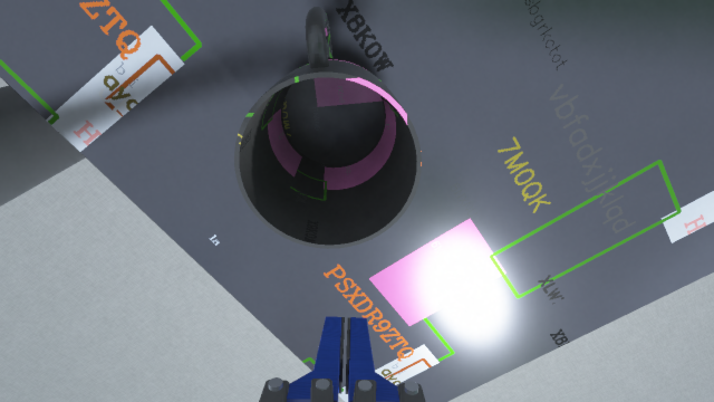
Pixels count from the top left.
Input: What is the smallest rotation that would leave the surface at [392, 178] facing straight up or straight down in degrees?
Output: roughly 88 degrees
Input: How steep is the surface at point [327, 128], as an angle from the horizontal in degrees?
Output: roughly 0 degrees
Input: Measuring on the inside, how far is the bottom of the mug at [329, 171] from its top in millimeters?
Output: roughly 111mm
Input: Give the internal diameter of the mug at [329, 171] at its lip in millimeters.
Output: roughly 90mm
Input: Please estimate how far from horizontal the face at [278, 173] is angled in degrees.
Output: roughly 87 degrees
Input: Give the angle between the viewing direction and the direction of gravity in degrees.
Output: roughly 25 degrees
